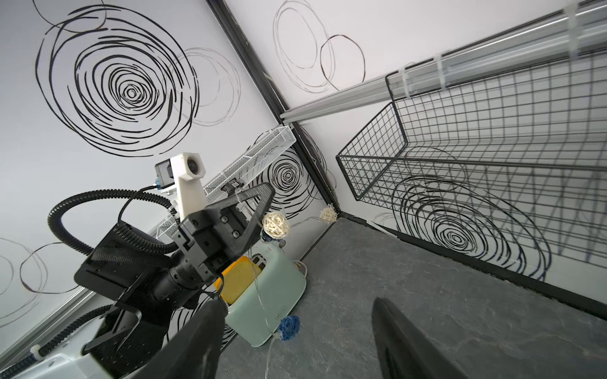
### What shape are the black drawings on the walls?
They are rough concentric circles.

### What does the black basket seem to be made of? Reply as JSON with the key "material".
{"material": "metal wire"}

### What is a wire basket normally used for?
It is normally used for holding or storing things.

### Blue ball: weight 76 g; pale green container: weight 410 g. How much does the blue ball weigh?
76 g

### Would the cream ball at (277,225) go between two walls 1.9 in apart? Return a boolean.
True

